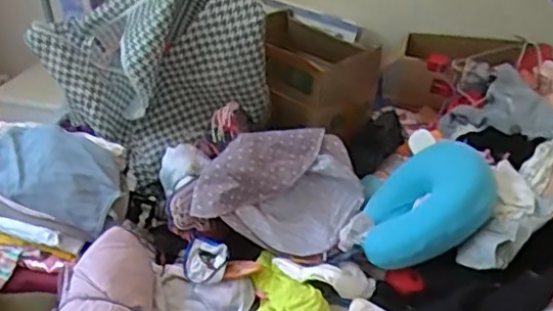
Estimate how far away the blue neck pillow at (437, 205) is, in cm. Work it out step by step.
Opposite edges: (361, 243), (493, 170)
Actual size ~ 30.2 cm
Size in pixels = sqrt((493 - 361)**2 + (243 - 170)**2) = 151 px
Focal length ~ 630 px
Distance from the camera = focal length * actual size / size in pixels = 630 * 30.2 / 151 = 126.0 cm
